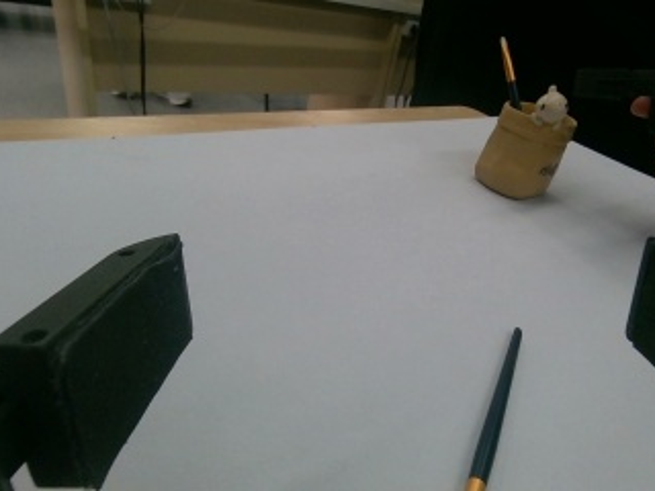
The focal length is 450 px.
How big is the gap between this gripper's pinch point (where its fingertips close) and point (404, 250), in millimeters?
207

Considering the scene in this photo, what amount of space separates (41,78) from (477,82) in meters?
2.175

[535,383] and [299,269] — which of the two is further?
[299,269]

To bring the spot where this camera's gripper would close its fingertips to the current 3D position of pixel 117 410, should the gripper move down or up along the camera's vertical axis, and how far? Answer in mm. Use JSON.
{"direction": "down", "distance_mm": 23}

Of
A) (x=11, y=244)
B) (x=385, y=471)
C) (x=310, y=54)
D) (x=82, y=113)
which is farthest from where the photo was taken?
(x=310, y=54)

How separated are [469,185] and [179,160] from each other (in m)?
0.269

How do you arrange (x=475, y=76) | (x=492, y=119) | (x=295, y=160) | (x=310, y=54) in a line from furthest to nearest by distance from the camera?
(x=310, y=54)
(x=475, y=76)
(x=492, y=119)
(x=295, y=160)

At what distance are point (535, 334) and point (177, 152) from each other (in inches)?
12.22

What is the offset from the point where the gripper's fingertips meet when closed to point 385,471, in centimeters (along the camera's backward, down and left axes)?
(-6.6, 8.9, -0.5)

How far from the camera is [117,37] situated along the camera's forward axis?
137.6cm

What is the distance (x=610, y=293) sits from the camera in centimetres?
31.0

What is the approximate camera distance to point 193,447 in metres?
0.175

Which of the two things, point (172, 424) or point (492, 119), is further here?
point (492, 119)

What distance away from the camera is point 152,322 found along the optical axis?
3.15 inches

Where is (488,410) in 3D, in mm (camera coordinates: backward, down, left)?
(-203, 77, -76)

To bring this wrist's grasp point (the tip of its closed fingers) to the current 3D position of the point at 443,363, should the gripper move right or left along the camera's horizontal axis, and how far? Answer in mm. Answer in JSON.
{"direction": "right", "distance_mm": 42}

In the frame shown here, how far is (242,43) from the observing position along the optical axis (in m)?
1.583

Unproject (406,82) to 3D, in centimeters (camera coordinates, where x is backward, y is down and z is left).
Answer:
(-197.4, -73.2, -35.7)

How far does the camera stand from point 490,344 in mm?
247

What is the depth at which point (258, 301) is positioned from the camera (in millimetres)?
247

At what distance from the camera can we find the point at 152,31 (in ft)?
4.647

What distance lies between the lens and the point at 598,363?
24.7 centimetres

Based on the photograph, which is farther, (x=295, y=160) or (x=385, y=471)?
(x=295, y=160)

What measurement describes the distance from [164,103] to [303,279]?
2.356m

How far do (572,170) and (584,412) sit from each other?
1.286ft

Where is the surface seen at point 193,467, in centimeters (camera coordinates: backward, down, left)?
(-16.8, 8.3, 4.9)

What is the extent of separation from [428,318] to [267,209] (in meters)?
0.145
